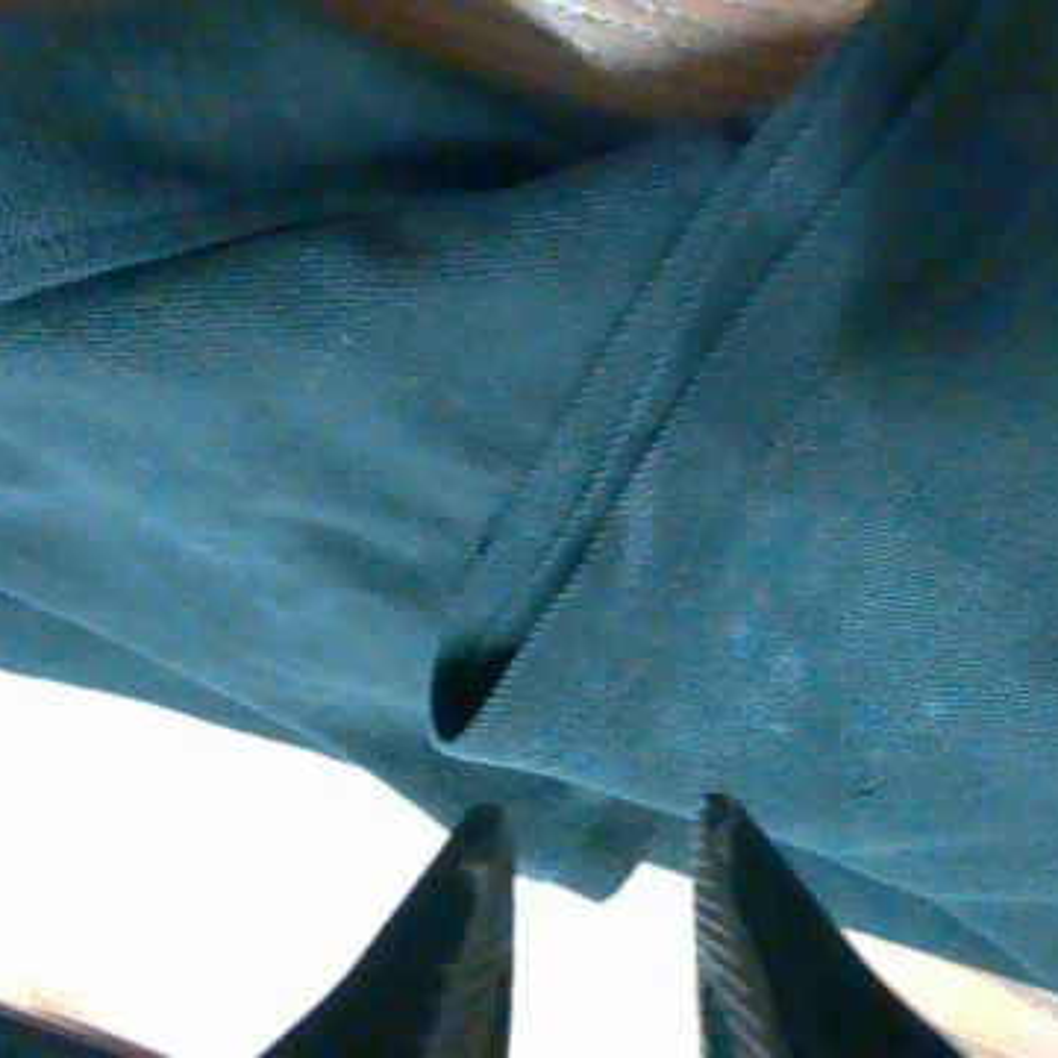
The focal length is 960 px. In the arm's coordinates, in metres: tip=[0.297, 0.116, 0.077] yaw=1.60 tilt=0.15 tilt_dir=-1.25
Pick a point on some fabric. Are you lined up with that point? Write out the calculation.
Fabric: at (889, 459)
Where the gripper would land: (652, 582)
Gap right in the image ~ 0.033 m
Gap up in the image ~ 0.021 m
Image right, in the arm's axes = (cos(yaw), sin(yaw)) = (cos(1.60), sin(1.60)) = (-0.029, 1.000)
Image up, in the arm's axes = (-sin(yaw), cos(yaw)) = (-1.000, -0.029)
Move = gap right * image right + gap up * image up = 0.033 * (-0.029, 1.000) + 0.021 * (-1.000, -0.029) = (-0.022, 0.032) m
New position = tip + move = (0.297, 0.116) + (-0.022, 0.032) = (0.275, 0.148) m
Length of the move = sqrt((-0.022)**2 + 0.032**2) = 0.039 m
Lined up (within 0.02 m)? 0.039 >= 0.02, so no
